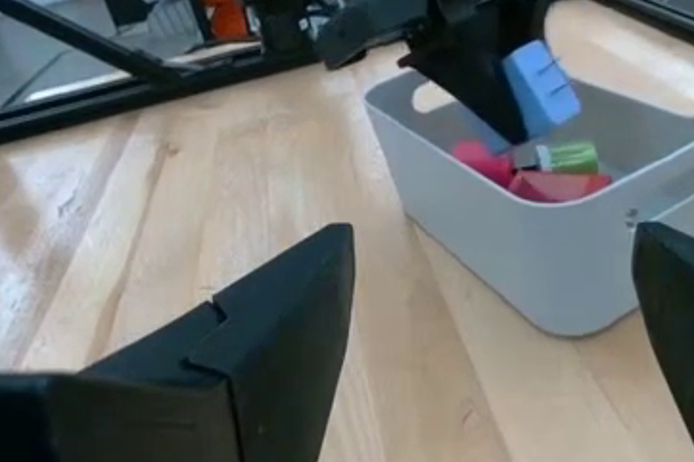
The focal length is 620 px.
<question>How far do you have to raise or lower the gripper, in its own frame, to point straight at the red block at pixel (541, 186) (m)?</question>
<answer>down by 0.093 m</answer>
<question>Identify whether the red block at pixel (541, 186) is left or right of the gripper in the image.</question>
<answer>right</answer>
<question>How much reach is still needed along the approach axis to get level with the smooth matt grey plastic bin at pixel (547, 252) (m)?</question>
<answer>~0.131 m</answer>
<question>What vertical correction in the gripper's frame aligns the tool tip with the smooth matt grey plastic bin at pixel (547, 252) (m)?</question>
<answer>down by 0.078 m</answer>
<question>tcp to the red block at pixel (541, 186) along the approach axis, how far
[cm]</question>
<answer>~22.9 cm</answer>
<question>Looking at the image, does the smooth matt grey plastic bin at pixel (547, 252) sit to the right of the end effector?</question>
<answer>yes</answer>
